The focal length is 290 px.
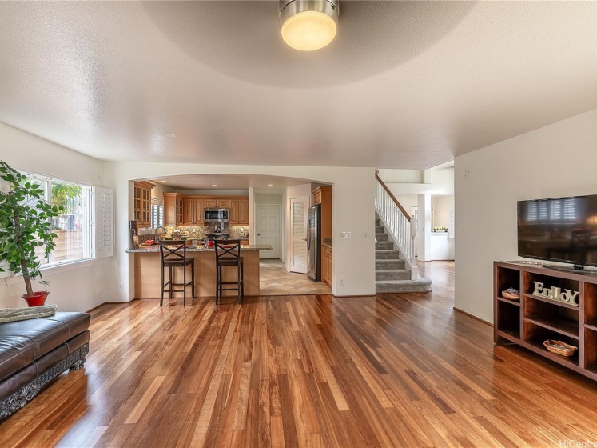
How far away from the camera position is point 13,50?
1.66 metres

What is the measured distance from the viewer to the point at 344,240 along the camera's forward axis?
211 inches

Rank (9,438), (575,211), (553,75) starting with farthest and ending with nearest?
1. (575,211)
2. (553,75)
3. (9,438)

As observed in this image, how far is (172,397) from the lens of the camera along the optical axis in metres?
2.17

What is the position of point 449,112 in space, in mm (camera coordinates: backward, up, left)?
(-2720, 1045, -1412)

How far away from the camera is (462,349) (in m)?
3.12

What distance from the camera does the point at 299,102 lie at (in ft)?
8.08

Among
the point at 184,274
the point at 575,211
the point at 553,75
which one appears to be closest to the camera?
the point at 553,75

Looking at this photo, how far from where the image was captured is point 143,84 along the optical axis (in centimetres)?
209

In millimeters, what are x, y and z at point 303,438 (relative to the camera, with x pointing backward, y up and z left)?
(-1767, -1326, -27)

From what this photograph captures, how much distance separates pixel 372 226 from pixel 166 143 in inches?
147

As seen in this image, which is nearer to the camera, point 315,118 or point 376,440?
point 376,440

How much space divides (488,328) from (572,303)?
139 cm

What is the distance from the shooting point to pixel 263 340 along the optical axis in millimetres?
3300

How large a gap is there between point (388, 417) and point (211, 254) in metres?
4.04

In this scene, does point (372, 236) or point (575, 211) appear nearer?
point (575, 211)

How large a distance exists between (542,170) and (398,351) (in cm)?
253

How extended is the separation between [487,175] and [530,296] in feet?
5.75

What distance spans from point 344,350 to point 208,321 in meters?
1.96

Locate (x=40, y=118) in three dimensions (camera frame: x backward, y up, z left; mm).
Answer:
(-2741, 1044, 2547)

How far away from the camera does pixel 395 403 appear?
7.01 ft

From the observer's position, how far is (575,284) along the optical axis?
292cm

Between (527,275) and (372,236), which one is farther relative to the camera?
(372,236)
